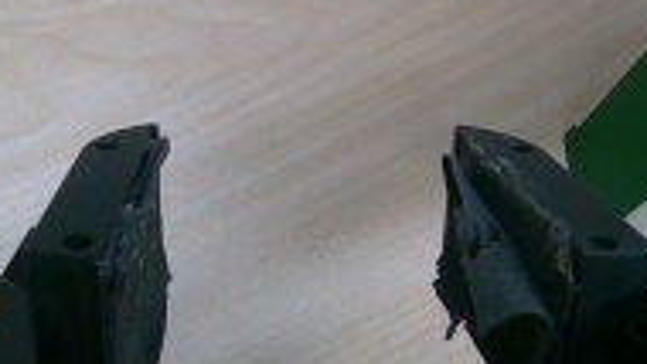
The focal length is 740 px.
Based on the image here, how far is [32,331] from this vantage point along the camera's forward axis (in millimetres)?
67

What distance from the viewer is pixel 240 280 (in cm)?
14.5

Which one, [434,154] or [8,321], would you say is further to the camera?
[434,154]

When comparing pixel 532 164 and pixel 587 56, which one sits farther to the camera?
pixel 587 56

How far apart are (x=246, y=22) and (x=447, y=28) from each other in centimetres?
5.1

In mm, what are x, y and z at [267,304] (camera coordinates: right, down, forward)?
(-11, 24, 144)

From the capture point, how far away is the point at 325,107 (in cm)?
16.9

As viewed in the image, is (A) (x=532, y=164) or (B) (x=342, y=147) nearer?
(A) (x=532, y=164)

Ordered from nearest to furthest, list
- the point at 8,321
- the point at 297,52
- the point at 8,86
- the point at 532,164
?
the point at 8,321
the point at 532,164
the point at 8,86
the point at 297,52

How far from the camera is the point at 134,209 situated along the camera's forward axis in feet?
0.282

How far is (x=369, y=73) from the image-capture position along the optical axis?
0.577ft

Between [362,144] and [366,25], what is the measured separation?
0.035m

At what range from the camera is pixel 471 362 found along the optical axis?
147mm

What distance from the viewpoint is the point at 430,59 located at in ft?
0.597

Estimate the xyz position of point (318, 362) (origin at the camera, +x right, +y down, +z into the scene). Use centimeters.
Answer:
(-0.1, 3.4, 14.1)

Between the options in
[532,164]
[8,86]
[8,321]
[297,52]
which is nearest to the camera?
[8,321]

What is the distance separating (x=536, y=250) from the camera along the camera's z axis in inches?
3.34

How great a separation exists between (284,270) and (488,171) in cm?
6.2

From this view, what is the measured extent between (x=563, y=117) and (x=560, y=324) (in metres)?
0.111

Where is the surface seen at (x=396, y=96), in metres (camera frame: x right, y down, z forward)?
(0.017, -0.020, 0.174)

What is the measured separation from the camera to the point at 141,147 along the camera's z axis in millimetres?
96

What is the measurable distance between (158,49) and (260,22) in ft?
0.086

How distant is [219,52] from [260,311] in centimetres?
6.3
